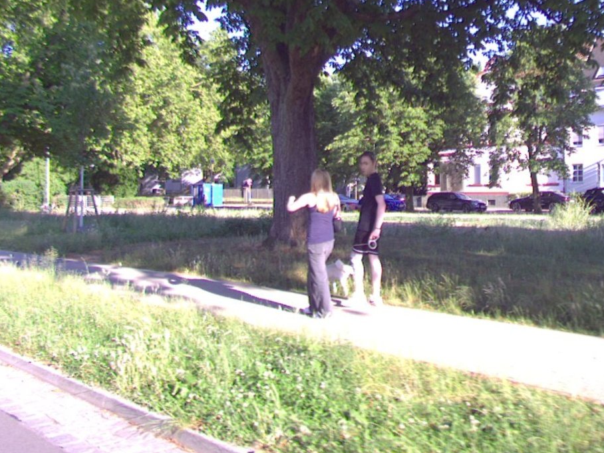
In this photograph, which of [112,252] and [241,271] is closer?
[241,271]

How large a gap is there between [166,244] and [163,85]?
4393 centimetres

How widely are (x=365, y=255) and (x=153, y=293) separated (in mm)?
3989

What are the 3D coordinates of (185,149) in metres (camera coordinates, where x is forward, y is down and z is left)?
(64.58, -7.14, 10.52)

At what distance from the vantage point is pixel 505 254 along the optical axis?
11372mm

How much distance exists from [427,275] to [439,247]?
4.04 m

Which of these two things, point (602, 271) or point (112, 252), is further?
point (112, 252)

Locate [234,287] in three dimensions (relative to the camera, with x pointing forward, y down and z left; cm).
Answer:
(1055, 89, 98)

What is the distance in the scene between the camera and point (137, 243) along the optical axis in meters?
17.9

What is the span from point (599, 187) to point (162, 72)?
3823 centimetres

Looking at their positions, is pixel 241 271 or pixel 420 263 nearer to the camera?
pixel 420 263

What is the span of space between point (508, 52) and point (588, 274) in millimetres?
7668

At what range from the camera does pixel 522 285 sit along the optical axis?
26.5ft

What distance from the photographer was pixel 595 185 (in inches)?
1897

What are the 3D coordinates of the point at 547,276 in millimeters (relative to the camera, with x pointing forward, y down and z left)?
(8585, 668, -3296)

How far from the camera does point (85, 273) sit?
13.6m

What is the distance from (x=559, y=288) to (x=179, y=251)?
9850 mm

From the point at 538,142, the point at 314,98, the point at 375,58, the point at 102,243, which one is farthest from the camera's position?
the point at 538,142

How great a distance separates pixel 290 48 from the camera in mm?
10731

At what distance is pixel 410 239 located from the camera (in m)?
15.1

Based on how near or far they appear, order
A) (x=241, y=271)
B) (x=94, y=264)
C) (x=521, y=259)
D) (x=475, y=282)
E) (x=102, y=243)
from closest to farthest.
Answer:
(x=475, y=282)
(x=521, y=259)
(x=241, y=271)
(x=94, y=264)
(x=102, y=243)

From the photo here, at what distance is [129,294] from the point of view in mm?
10650

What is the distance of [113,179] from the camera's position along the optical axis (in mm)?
68495
